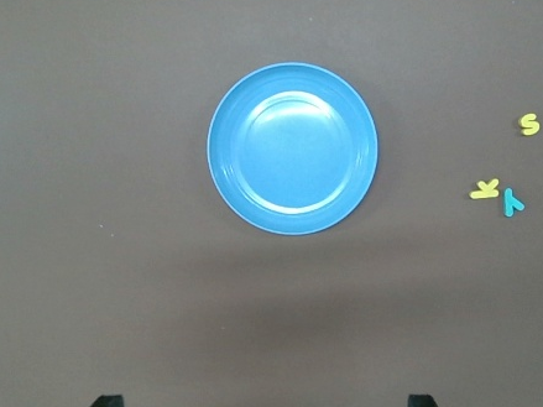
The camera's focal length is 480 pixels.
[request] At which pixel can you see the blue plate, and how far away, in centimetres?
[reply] [291, 147], 57.6 cm
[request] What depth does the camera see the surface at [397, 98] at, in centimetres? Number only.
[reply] 56.3
